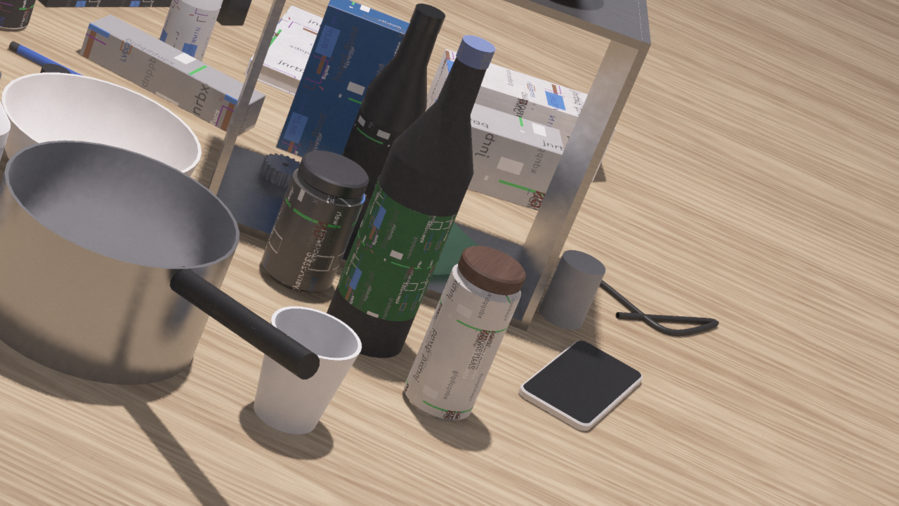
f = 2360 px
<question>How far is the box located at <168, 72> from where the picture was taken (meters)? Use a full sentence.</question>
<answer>In camera coordinates, the box located at <168, 72> has a depth of 2.42 metres.</answer>
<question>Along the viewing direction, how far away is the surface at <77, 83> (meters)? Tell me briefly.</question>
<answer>The surface at <77, 83> sits 2.22 metres from the camera.</answer>
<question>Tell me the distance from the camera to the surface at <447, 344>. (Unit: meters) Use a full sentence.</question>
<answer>From the lens, the surface at <447, 344> is about 2.02 metres away.</answer>
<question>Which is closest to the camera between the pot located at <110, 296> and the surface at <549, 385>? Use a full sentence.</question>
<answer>Of the pot located at <110, 296> and the surface at <549, 385>, nearest the camera position is the pot located at <110, 296>.</answer>
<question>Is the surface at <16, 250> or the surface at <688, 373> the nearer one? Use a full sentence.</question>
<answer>Comparing how far the surface at <16, 250> and the surface at <688, 373> are from the camera, the nearer is the surface at <16, 250>.</answer>
